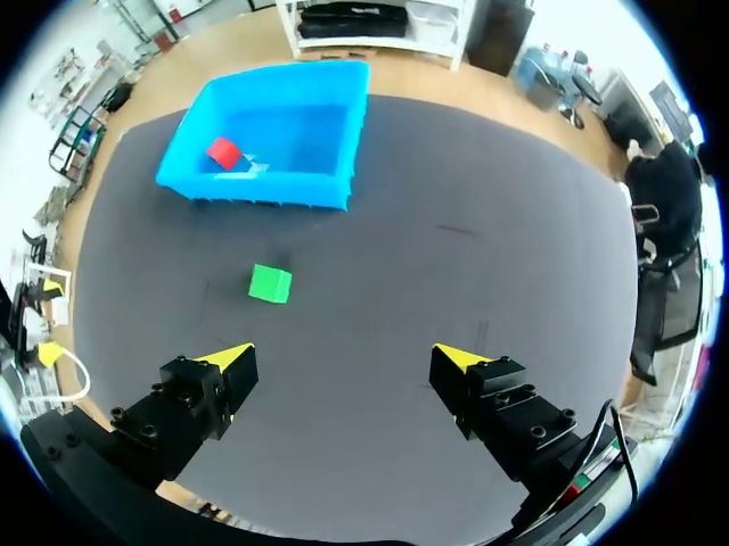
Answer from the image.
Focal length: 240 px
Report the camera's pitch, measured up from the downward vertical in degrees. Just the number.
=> 7
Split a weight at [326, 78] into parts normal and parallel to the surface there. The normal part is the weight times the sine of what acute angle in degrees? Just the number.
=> 4
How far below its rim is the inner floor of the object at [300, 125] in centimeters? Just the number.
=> 7.2
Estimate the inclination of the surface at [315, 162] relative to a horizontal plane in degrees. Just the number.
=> 2
